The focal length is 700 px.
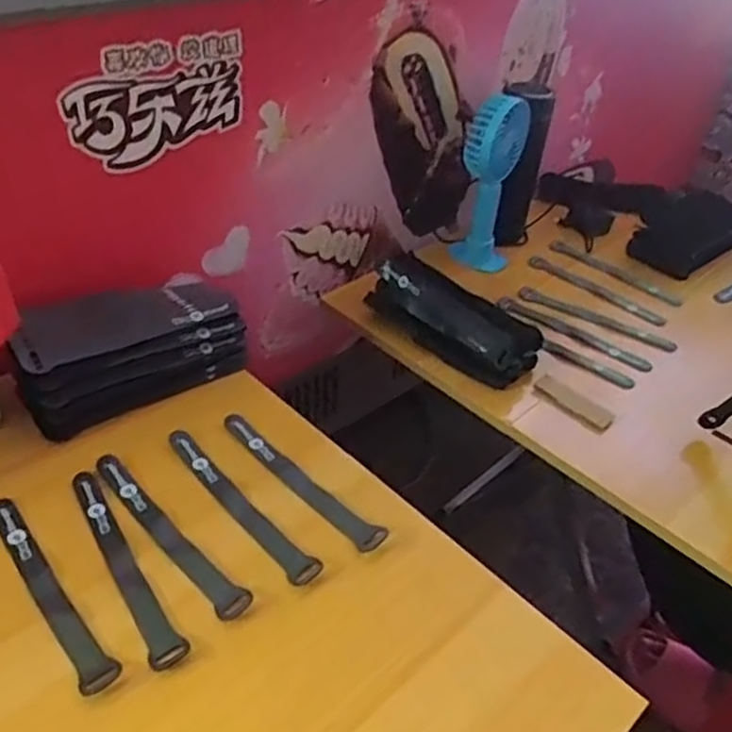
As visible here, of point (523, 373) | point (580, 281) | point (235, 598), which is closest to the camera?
point (235, 598)

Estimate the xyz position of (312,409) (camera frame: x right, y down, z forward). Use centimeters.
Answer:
(-9.4, 7.8, 123.5)

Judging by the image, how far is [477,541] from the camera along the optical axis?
1151mm

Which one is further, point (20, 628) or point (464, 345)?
point (464, 345)

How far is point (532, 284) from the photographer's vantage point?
952 millimetres

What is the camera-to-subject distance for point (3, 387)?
2.096ft

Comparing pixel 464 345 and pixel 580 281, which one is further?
pixel 580 281

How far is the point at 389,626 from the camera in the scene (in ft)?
1.617

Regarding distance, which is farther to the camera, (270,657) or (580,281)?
(580,281)

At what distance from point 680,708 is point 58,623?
0.941 m

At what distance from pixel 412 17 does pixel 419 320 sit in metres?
0.337

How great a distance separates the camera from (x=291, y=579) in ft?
1.706

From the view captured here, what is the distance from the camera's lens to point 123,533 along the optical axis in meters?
0.547

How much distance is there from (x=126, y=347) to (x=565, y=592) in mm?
781

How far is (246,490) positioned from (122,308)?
0.696ft

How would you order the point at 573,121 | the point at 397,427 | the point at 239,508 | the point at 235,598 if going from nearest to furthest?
the point at 235,598
the point at 239,508
the point at 573,121
the point at 397,427

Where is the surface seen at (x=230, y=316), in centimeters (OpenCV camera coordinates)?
(-13.1, -4.8, 67.3)

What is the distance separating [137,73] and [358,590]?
48.0 cm

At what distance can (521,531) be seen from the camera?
1.094m

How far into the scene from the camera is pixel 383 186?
91.3 cm

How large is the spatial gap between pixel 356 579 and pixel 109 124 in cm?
44.9

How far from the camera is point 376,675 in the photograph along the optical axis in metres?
0.466

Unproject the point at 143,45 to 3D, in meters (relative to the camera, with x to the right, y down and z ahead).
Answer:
(-0.194, -0.279, 0.608)
